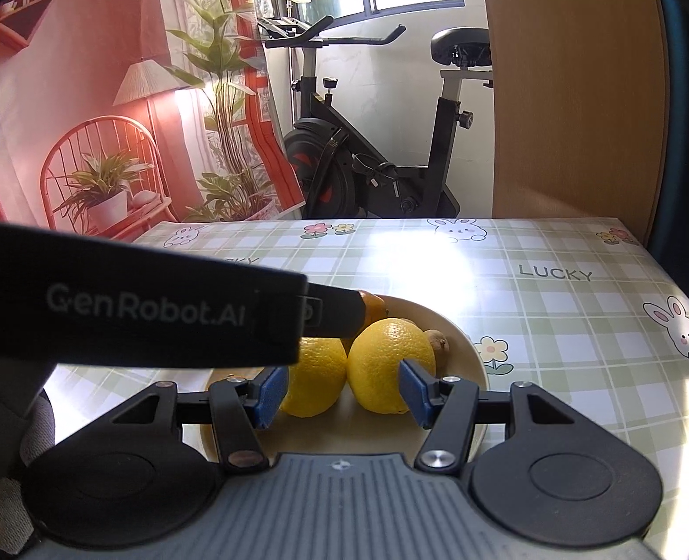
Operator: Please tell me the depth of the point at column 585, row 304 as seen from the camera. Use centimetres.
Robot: around 25.6 cm
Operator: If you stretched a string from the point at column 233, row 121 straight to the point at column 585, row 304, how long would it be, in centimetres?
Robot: around 117.8 cm
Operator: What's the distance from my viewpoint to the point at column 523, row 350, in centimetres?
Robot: around 23.0 cm
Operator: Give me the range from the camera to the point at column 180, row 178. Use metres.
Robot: around 0.955 m
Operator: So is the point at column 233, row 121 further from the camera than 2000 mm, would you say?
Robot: no
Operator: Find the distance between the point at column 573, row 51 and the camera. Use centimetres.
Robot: around 30.9 cm
